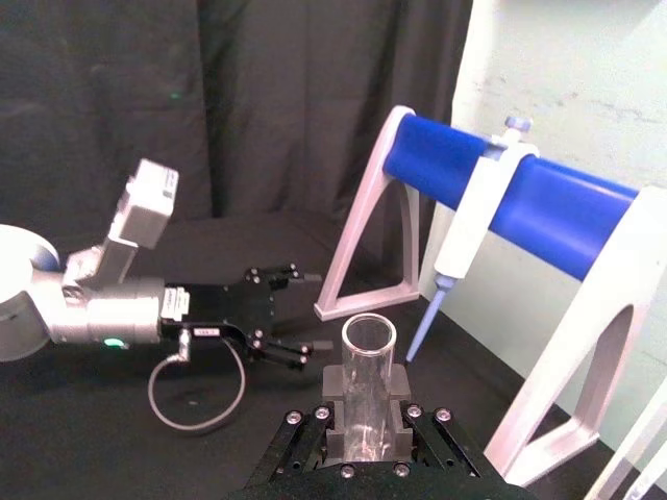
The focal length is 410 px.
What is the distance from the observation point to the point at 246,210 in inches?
32.17

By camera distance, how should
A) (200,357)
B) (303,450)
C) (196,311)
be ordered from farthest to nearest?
(200,357), (196,311), (303,450)

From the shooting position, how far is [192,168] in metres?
0.711

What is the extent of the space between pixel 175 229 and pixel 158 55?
281 mm

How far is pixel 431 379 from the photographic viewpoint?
46.9 cm

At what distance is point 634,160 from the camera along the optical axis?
1.961ft

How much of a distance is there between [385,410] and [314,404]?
11.72 inches

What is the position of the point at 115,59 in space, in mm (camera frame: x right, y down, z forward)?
(-314, -276, 586)

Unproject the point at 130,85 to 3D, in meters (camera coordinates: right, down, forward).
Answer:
(-0.302, -0.247, 0.610)

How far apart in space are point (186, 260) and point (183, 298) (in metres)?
0.303

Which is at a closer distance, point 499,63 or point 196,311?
point 196,311

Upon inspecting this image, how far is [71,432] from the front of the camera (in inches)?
14.35

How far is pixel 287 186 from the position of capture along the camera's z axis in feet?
2.706

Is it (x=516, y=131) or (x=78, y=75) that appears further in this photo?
(x=78, y=75)

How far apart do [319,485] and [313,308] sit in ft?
1.528

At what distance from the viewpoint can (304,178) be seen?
828 millimetres

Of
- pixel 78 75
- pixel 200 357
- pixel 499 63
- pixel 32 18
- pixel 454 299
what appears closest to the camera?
pixel 200 357

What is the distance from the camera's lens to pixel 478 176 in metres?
0.324

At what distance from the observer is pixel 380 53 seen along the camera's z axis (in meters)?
0.743

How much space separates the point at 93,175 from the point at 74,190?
3.8 centimetres

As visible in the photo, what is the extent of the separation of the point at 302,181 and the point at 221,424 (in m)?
0.538

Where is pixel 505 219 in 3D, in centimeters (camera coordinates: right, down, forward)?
(14.3, -2.6, 33.8)

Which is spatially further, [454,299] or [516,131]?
[454,299]
